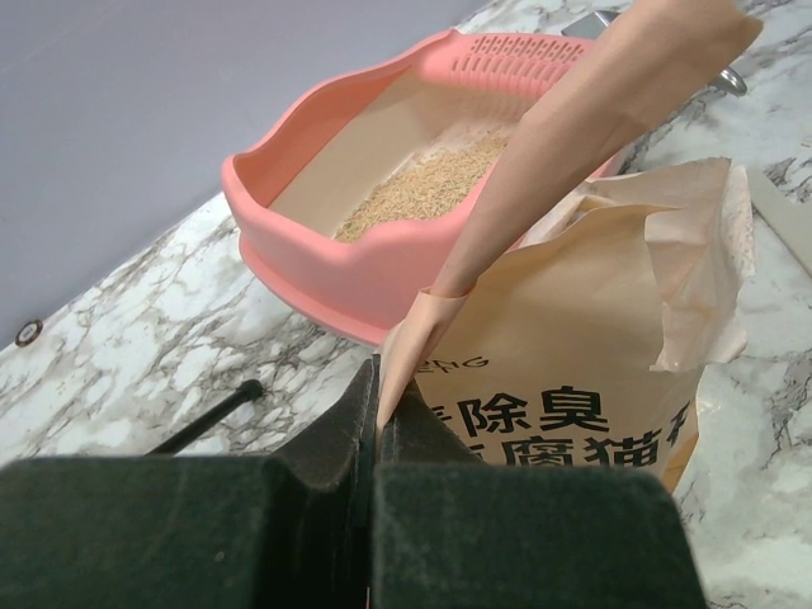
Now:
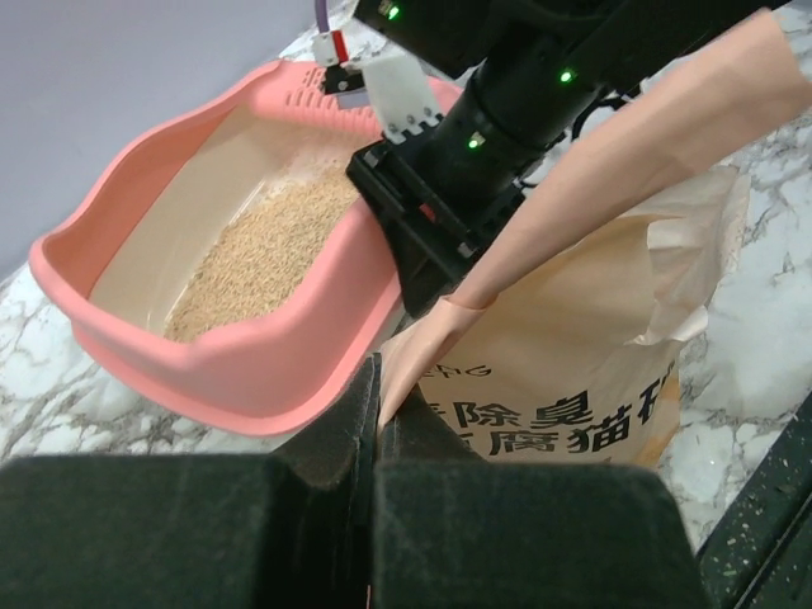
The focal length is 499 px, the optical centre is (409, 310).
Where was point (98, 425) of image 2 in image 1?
[234, 348]
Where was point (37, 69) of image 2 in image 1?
[239, 38]
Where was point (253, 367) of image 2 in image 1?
[410, 261]
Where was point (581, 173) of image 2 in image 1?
moved
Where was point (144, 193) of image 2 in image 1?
[314, 133]
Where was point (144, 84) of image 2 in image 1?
[319, 62]
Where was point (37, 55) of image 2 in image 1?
[242, 26]
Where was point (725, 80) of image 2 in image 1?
moved
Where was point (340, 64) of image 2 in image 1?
moved
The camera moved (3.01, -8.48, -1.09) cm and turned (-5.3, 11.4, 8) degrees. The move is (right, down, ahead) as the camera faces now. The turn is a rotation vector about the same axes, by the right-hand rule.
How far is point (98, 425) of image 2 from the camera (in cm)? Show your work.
Match in image 1: (234, 348)
Lens distortion: small
With the camera's turn undone = (234, 348) rotated by (5.3, -11.4, -8) degrees = (119, 337)
Shift in y = 337 - 425 = -88 px
Pixels from centre = 337 - 310 = 27 px
Depth = (focal length * move down - pixels from centre * move ahead) / shift = (499 * (-8.48) - 27 * (-1.09)) / (-88) = (-4231.52 - (-29.43)) / (-88) = -4202.09 / (-88) = 47.8 cm
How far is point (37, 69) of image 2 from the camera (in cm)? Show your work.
Match in image 1: (239, 38)
Lens distortion: small
With the camera's turn undone = (239, 38) rotated by (5.3, -11.4, -8) degrees = (56, -20)
Shift in y = -20 - 69 = -89 px
Pixels from centre = -20 - 310 = -330 px
Depth = (focal length * move down - pixels from centre * move ahead) / shift = (499 * (-8.48) - (-330) * (-1.09)) / (-89) = (-4231.52 - 359.7) / (-89) = -4591.22 / (-89) = 51.6 cm
